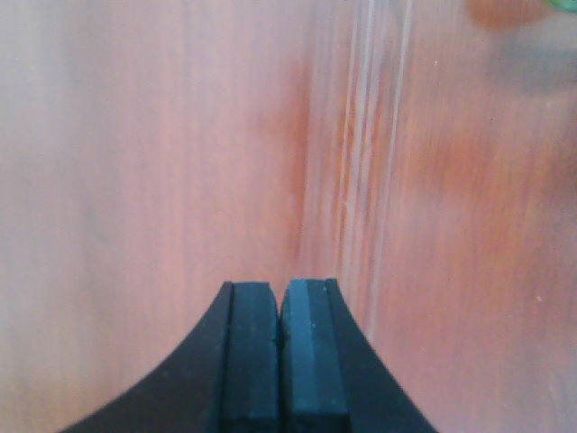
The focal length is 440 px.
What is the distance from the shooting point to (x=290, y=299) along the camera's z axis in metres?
0.095

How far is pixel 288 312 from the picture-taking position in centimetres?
9.1

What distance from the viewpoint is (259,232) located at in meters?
0.296

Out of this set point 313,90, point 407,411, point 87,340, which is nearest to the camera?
point 407,411

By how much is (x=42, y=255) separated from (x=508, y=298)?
0.328 meters

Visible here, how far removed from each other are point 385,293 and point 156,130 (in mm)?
188

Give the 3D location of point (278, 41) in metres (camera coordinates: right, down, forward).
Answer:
(-0.001, -0.090, 0.259)

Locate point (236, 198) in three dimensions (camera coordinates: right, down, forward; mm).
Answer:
(-28, 1, 291)

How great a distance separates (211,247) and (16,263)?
5.12 inches

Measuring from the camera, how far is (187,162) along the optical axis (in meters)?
0.287

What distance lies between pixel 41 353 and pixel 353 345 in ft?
1.040

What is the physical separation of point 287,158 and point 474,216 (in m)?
0.125

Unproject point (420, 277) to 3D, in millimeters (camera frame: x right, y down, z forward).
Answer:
(95, 54, 303)

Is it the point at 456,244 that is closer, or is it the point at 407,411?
the point at 407,411

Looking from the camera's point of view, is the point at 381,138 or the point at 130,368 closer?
the point at 381,138

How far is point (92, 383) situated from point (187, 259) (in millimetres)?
127

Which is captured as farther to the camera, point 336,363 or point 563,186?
point 563,186

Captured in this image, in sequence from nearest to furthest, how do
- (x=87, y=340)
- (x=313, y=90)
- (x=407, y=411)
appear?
(x=407, y=411) < (x=313, y=90) < (x=87, y=340)

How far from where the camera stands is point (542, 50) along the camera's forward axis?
0.814 ft

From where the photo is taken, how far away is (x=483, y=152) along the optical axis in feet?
0.911

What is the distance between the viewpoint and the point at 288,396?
7.1 centimetres

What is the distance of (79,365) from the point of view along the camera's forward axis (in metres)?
0.329

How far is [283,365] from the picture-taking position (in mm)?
77
